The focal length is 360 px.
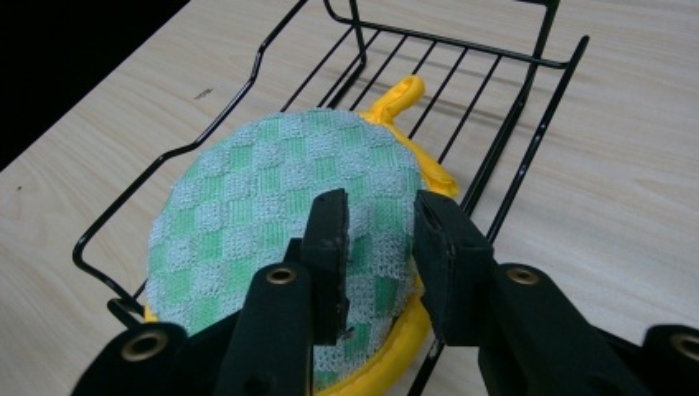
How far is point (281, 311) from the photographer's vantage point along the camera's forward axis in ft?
0.192

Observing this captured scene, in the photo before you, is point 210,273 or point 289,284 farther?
point 210,273

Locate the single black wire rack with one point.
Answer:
(516, 114)

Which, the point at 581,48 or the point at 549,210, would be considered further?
the point at 549,210

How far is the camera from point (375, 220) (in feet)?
0.329

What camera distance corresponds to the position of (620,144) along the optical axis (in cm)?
17.9

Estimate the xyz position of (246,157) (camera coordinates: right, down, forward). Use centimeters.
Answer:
(-4.0, -1.5, 13.9)

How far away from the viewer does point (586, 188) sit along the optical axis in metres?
0.172

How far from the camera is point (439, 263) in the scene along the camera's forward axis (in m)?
0.076

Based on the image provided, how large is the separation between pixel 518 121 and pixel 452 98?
0.040 meters

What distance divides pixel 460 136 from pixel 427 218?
5.09 inches

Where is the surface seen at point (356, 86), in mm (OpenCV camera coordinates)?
(5, -73, 237)

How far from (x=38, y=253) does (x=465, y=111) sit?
0.279 meters

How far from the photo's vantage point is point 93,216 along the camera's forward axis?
0.235 metres

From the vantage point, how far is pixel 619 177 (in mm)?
172

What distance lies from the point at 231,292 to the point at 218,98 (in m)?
0.192

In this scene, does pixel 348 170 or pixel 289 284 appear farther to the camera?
pixel 348 170

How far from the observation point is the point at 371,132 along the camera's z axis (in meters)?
0.136
